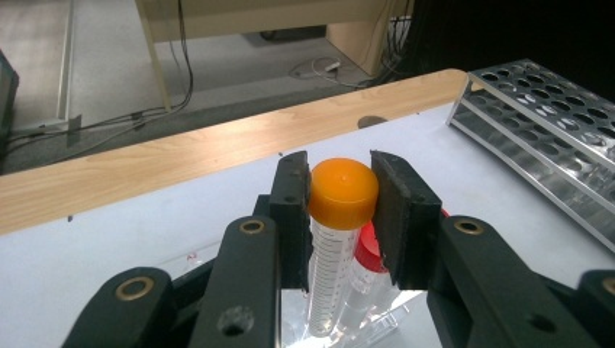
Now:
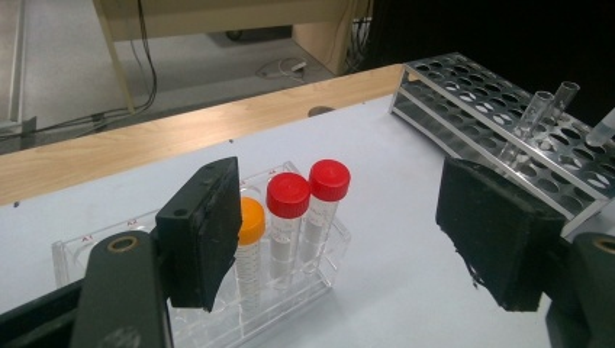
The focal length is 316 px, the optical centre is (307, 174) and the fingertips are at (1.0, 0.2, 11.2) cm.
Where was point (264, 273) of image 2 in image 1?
[336, 316]
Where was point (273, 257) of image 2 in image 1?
[348, 304]
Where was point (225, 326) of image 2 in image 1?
out of view
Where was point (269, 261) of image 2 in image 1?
[343, 307]
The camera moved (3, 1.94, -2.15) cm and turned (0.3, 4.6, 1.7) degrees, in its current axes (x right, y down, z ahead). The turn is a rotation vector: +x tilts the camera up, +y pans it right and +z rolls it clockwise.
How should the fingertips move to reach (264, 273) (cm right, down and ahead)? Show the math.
Match in image 1: (336, 316)
Lens distortion: small
Without the rotation = (336, 316) rotated by (-0.3, -4.6, -1.7) degrees = (315, 317)
Disparity in x = 315 - 264 = 51 px
Pixels from centre = 315 - 307 = 8 px
Depth = (focal length * move right - pixels from centre * move ahead) / disparity = (316 * 3 - 8 * (-2.15)) / 51 = (948 - (-17.2)) / 51 = 965.2 / 51 = 18.9 cm
Right of the camera = (x - centre x) * depth / focal length = (264 - 307) * 18.9 / 316 = -2.6 cm
Down from the camera = (y - centre y) * depth / focal length = (273 - 174) * 18.9 / 316 = 5.9 cm
Offset = (right, down, depth) - fingertips = (-2.6, 5.9, 18.9) - (1.0, 0.2, 11.2) = (-3.6, 5.7, 7.7) cm
Between the fingers? no
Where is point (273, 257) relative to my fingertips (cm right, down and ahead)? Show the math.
Match in image 1: (348, 304)
Lens distortion: small
Without the rotation = (348, 304) rotated by (-0.3, -4.6, -1.7) degrees = (326, 304)
Disparity in x = 326 - 273 = 53 px
Pixels from centre = 326 - 307 = 19 px
Depth = (focal length * move right - pixels from centre * move ahead) / disparity = (316 * 3 - 19 * (-2.15)) / 53 = (948 - (-40.85)) / 53 = 988.85 / 53 = 18.7 cm
Right of the camera = (x - centre x) * depth / focal length = (273 - 307) * 18.7 / 316 = -2.0 cm
Down from the camera = (y - centre y) * depth / focal length = (257 - 174) * 18.7 / 316 = 4.9 cm
Offset = (right, down, depth) - fingertips = (-2.0, 4.9, 18.7) - (1.0, 0.2, 11.2) = (-3.0, 4.7, 7.5) cm
Between the fingers? no
